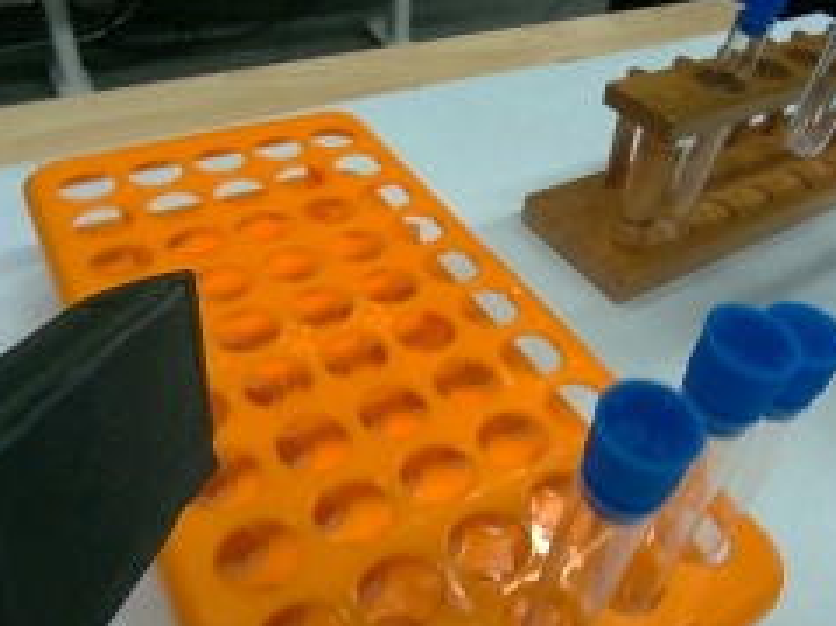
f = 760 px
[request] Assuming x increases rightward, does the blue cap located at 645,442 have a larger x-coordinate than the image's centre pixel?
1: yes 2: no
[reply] 1: yes
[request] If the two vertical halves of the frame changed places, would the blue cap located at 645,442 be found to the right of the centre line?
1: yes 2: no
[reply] 2: no
